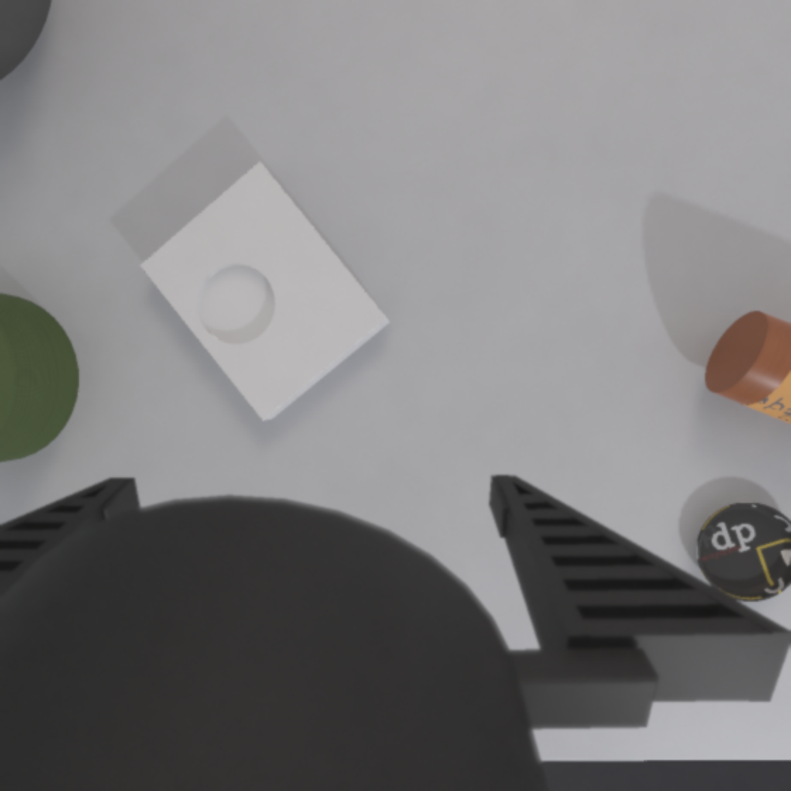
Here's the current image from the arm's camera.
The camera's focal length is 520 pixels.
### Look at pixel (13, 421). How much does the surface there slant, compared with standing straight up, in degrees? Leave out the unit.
0

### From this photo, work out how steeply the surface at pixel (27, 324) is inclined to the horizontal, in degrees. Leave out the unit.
90

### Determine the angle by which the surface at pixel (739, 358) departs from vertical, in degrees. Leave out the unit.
0

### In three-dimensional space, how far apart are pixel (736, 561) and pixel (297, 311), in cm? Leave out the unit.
26.5

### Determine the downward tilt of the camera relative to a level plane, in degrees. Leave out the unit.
86

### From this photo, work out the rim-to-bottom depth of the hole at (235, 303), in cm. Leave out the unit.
0.5

